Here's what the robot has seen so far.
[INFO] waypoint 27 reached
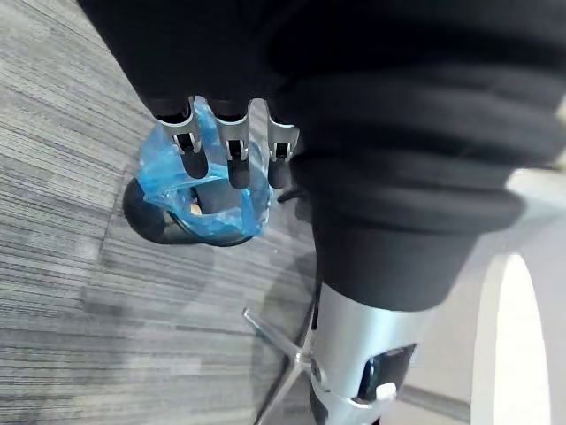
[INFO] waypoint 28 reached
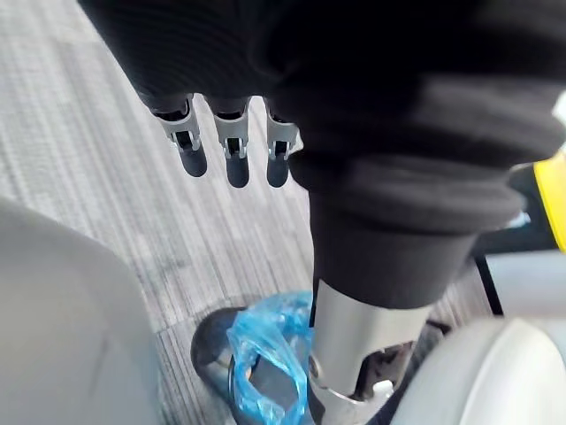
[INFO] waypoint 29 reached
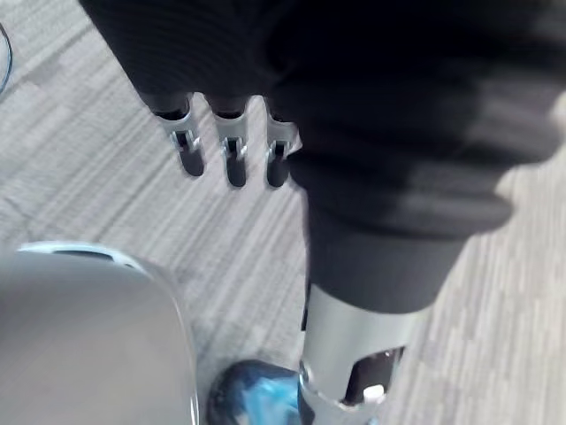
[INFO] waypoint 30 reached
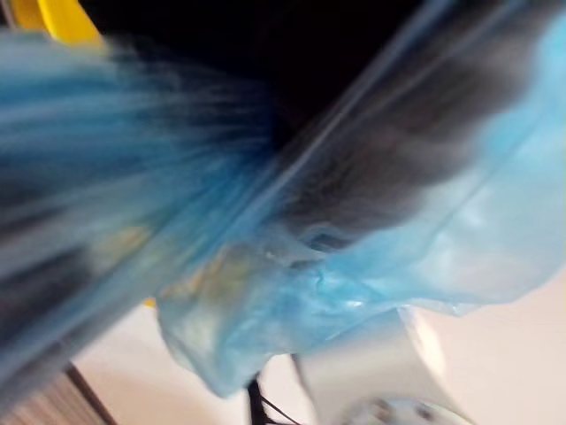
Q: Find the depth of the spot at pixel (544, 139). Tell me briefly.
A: Roughly 117 millimeters.
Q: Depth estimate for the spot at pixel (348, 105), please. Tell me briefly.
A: Estimated at 96 millimeters.
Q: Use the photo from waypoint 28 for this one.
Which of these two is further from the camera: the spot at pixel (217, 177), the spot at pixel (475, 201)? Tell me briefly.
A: It's the spot at pixel (217, 177).
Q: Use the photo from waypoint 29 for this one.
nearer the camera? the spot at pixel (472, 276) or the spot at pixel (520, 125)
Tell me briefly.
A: The spot at pixel (520, 125) is closest.
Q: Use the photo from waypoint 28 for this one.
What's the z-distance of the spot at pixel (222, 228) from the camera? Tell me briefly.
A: Roughly 625 millimeters from the viewpoint.
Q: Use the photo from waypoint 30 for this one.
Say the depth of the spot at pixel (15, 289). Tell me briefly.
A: 80 millimeters or so.
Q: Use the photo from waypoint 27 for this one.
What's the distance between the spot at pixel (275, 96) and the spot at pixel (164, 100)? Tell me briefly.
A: Straight line: 42 millimeters.
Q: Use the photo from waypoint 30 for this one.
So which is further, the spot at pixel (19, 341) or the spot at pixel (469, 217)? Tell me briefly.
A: I'd go with the spot at pixel (469, 217).
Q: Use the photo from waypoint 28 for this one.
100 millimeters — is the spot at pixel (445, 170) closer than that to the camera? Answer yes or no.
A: Yes
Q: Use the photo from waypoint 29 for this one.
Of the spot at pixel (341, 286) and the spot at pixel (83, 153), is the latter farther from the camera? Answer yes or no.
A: Yes
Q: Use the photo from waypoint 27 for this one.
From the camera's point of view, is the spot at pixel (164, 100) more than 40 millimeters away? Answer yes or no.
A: Yes
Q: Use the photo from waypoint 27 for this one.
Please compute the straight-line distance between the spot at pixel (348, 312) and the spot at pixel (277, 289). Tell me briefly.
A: My estimate is 704 millimeters.
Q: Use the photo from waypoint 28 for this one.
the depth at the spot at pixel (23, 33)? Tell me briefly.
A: Approximately 466 millimeters.
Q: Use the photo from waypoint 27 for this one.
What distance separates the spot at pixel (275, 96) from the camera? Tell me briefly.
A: Depth: 71 millimeters.
